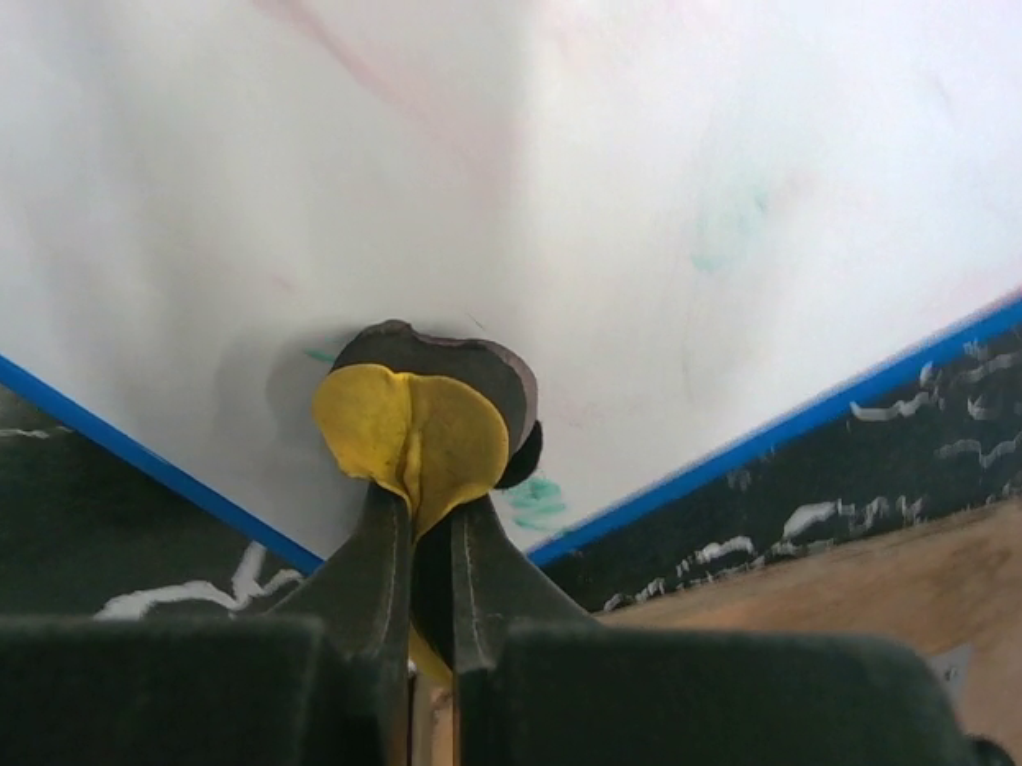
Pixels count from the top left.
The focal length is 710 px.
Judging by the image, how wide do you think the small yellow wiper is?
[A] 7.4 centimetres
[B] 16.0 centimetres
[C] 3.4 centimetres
C
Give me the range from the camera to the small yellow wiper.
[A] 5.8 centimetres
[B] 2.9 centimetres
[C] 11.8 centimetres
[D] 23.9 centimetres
C
